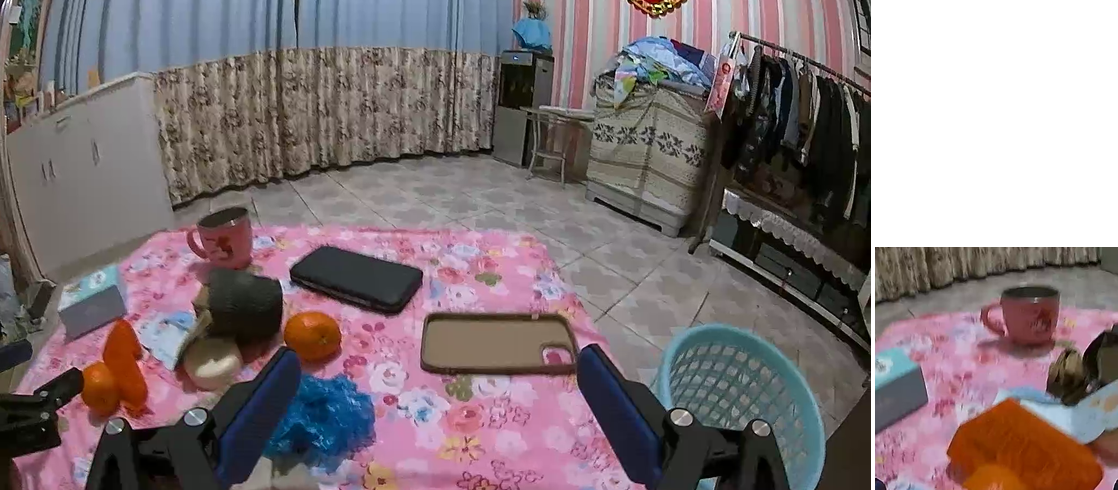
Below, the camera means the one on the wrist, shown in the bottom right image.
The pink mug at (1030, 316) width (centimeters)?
10.1 cm wide.

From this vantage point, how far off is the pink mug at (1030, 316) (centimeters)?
33.0 cm.

